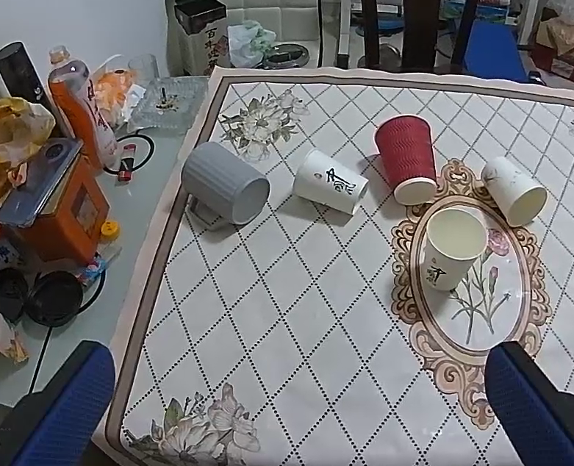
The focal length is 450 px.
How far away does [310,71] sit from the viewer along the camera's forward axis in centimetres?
84.8

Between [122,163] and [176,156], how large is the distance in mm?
95

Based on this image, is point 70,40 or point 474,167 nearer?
point 474,167

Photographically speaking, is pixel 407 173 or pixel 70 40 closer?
pixel 407 173

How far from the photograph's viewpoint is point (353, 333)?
522 mm

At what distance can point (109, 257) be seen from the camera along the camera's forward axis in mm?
619

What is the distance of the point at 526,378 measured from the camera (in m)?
0.090

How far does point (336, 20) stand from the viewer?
2411 millimetres

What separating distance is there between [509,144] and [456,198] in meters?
0.178

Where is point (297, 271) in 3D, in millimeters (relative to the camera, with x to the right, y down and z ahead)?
(13, 50, 580)

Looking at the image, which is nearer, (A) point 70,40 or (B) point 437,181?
(B) point 437,181

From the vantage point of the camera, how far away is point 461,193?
637mm

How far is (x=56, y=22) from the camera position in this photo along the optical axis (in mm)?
697

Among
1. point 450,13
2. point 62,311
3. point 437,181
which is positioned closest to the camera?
point 62,311

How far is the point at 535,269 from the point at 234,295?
1.329 feet

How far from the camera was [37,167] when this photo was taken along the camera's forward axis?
559mm

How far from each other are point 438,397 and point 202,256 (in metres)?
0.351

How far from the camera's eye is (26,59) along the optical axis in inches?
21.81

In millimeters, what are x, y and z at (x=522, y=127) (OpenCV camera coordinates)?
(426, -187, 719)

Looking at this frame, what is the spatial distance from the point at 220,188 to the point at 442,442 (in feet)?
1.350

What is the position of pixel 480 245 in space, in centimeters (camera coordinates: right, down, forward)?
(22.0, 1.6, 48.2)

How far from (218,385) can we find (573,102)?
83.9cm

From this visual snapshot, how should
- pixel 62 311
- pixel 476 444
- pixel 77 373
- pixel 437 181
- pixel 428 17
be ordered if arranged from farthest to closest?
pixel 428 17, pixel 437 181, pixel 62 311, pixel 476 444, pixel 77 373
